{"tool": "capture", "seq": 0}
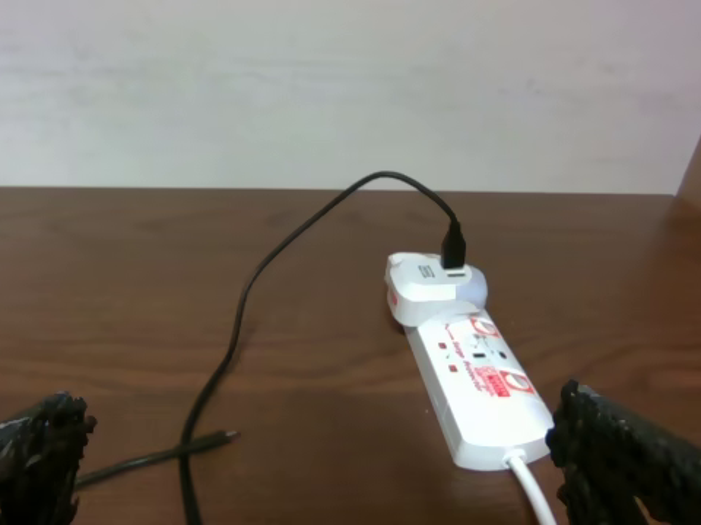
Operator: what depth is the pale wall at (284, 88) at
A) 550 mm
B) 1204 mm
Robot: A)
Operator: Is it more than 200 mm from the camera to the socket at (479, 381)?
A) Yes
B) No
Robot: A)
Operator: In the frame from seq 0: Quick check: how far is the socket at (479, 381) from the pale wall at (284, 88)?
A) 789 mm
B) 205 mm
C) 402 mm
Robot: C)
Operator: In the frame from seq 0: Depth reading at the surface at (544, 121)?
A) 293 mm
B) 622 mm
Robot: B)
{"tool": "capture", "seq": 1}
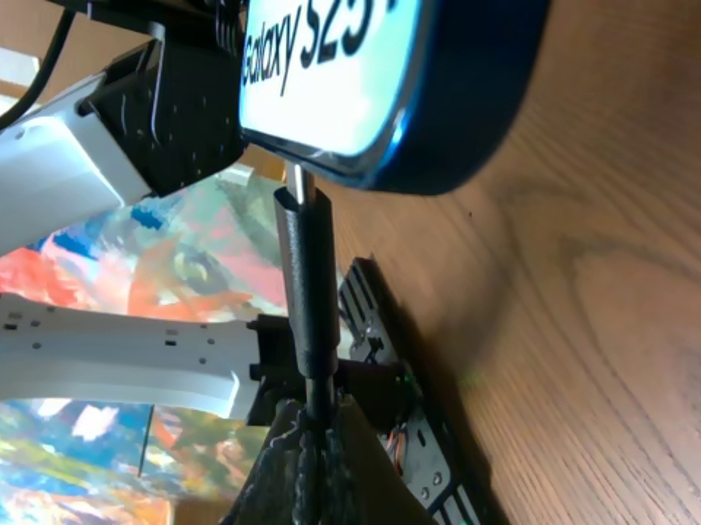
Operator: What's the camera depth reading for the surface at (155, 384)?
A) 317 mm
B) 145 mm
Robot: A)
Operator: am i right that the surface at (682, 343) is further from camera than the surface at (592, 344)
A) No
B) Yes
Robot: A)
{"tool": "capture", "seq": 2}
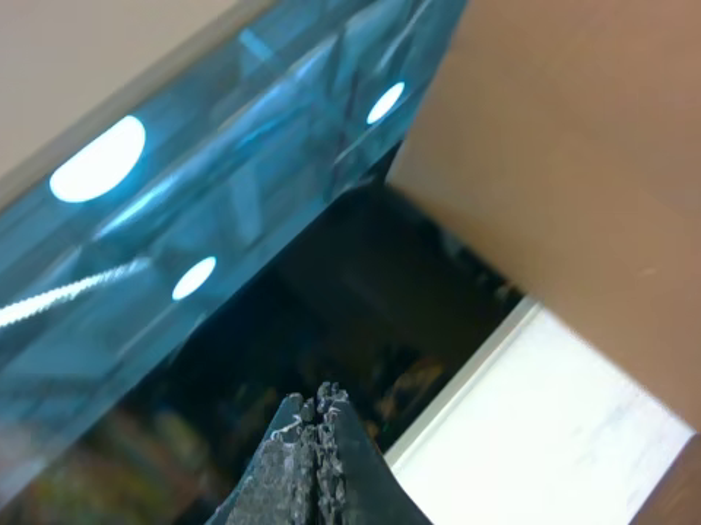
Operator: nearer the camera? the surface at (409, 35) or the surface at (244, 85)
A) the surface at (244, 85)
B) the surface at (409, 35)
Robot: A)
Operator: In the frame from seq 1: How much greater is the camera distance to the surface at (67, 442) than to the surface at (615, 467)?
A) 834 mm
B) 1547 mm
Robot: A)
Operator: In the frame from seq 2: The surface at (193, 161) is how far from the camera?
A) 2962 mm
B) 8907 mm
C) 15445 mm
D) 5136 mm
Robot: A)
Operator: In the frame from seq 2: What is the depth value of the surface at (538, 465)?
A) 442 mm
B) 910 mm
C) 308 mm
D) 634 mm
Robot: B)
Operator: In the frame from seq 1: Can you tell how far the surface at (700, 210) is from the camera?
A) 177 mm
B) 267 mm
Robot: B)
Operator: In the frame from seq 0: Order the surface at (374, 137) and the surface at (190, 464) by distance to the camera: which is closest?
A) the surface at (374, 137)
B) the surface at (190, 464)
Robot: B)
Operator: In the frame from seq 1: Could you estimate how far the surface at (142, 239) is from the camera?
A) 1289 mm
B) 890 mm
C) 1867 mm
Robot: B)
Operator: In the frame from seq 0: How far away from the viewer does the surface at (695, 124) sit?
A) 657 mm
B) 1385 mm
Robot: A)
